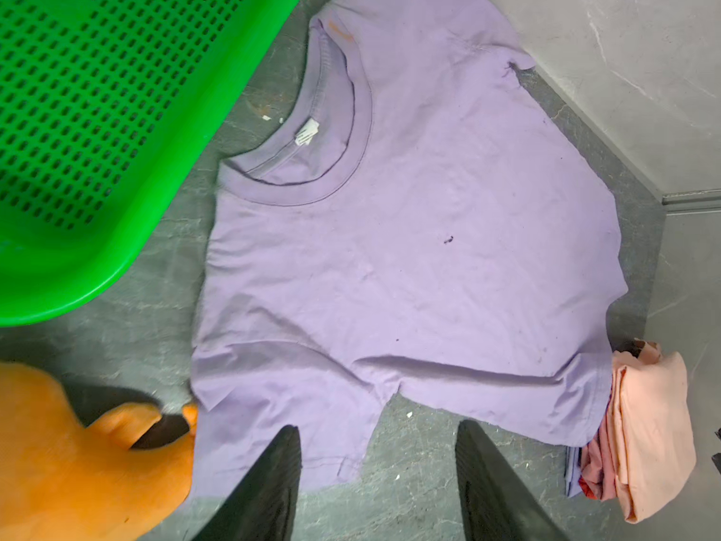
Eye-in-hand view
Determine whether point column 477, row 88 or point column 316, row 46 is closer to the camera.
Point column 316, row 46
Can you tell how far point column 280, row 14 is from the camera in inches? A rough figure will do.
9 inches
What is the direct line distance between point column 316, row 46 and point column 280, row 14 in inches? A rough figure will do.
5 inches
Less than 30 inches between the lens and point column 269, row 254?
Yes
Does point column 94, row 495 appear deeper in the image than point column 329, row 342?
No
From the camera, how far is point column 363, row 33 in inches? A rough figure will do.
14 inches
Report the point-to-point distance between point column 269, row 254 and point column 329, row 342. Give it in inches. A rough figure will do.
4 inches
